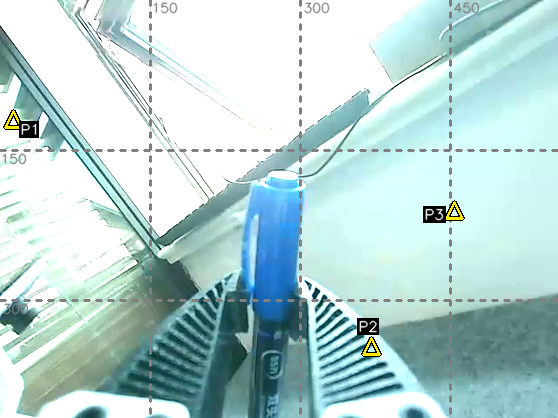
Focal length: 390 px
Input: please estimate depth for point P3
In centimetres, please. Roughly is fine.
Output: The depth is 43 cm.
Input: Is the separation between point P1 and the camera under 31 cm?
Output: no
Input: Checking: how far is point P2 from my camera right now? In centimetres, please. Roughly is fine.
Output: Depth: 9 cm.
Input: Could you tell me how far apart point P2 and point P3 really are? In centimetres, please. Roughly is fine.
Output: Roughly 37 cm in a straight line.
